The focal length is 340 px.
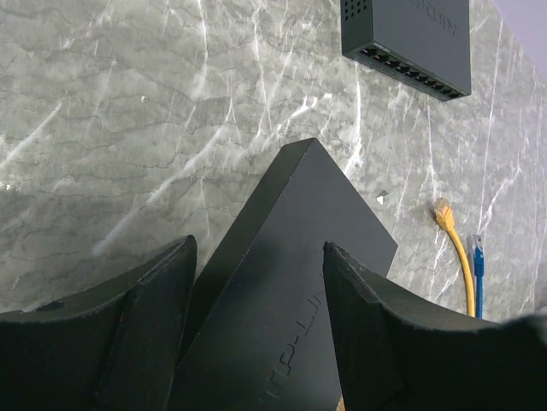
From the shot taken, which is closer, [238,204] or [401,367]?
[401,367]

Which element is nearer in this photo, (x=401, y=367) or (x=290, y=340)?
(x=401, y=367)

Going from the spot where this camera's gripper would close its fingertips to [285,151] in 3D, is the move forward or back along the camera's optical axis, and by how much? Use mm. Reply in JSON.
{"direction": "forward", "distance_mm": 36}

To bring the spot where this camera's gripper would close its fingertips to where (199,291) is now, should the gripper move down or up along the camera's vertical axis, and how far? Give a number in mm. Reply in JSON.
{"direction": "down", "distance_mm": 19}

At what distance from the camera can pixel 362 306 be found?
0.284ft

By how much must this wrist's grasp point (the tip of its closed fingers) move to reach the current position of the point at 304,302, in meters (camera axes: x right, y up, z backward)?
(0.022, -0.028, -0.013)

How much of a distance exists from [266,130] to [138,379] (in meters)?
0.14

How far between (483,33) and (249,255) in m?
0.44

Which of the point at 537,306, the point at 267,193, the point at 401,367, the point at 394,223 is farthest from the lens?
the point at 537,306

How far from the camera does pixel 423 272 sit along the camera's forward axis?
29.2 cm

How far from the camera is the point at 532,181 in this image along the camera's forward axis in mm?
525

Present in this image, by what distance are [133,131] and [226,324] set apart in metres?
0.09

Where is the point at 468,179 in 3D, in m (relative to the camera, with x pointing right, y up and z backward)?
(0.214, 0.031, -0.361)

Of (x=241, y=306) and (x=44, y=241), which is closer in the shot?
(x=44, y=241)

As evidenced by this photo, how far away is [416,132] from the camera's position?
0.29m

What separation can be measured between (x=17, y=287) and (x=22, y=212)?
0.03 metres

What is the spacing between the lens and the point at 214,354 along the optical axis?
131 mm

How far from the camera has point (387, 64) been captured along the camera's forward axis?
0.811ft

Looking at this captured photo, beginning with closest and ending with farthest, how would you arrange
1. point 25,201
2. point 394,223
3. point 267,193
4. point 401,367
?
point 401,367, point 25,201, point 267,193, point 394,223

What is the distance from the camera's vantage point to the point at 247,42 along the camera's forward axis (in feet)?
0.58

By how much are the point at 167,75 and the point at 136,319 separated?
110mm

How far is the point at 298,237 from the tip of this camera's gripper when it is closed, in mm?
23

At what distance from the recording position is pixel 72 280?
12.4 centimetres

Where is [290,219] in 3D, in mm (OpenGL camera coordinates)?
(8, -6, -160)

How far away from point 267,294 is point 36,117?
0.11 meters

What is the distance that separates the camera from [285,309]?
0.15m

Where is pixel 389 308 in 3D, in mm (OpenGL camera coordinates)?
(26, -23, -75)
